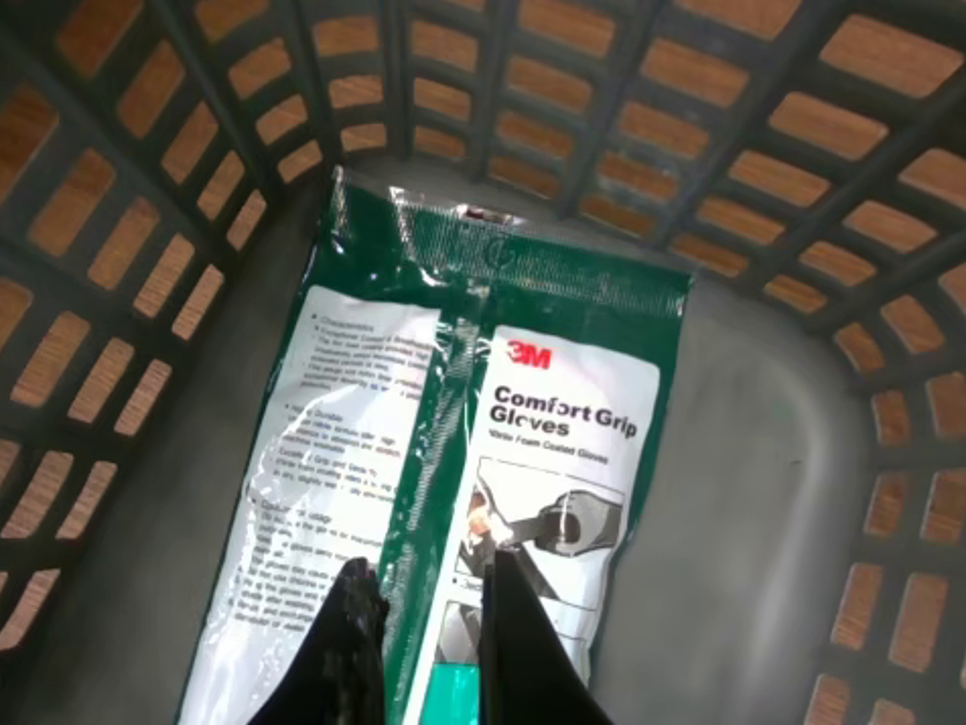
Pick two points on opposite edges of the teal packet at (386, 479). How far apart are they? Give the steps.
Real size ≈ 13.1 cm
Edge pixels: (254, 443), (622, 545)
Size in pixels = √((622 − 254)² + (545 − 443)²) = 382 px
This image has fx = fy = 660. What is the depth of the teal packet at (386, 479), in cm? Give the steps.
Depth = focal length × real size / size in pixels = 660 × 13.1 / 382 = 22.6 cm
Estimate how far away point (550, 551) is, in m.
0.22
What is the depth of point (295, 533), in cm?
22.2
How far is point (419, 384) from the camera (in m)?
0.23
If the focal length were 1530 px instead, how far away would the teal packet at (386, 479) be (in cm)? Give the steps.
Depth = focal length × real size / size in pixels = 1530 × 13.1 / 382 = 52.5 cm
